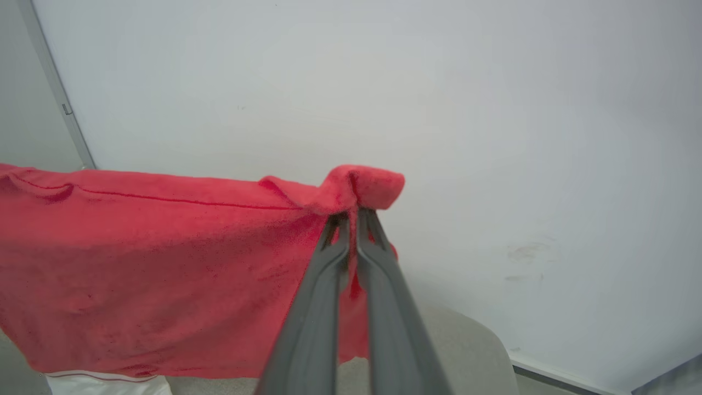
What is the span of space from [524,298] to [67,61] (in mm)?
1410

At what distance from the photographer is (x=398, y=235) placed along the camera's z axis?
2.262 ft

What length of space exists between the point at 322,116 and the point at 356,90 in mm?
95

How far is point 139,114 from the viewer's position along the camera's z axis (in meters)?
0.742

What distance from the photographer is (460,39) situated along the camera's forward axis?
45.8 centimetres

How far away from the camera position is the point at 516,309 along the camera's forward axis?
2.296 ft

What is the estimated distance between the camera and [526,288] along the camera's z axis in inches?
25.97

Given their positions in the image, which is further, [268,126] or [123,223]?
[268,126]

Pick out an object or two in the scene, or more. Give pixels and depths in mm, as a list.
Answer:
- pale wall (493,110): 495 mm

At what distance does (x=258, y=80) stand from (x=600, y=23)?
0.626 meters

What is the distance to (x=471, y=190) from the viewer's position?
57.9 centimetres

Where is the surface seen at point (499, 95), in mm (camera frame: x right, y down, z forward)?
(274, -181, 480)

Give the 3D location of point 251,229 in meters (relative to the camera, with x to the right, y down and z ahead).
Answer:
(-0.049, 0.017, 0.137)

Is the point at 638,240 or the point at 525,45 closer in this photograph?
the point at 525,45

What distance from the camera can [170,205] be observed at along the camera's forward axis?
5.61 inches

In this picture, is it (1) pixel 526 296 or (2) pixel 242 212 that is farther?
(1) pixel 526 296

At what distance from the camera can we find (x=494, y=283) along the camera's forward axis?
679 millimetres

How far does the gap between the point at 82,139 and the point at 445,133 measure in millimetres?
1139
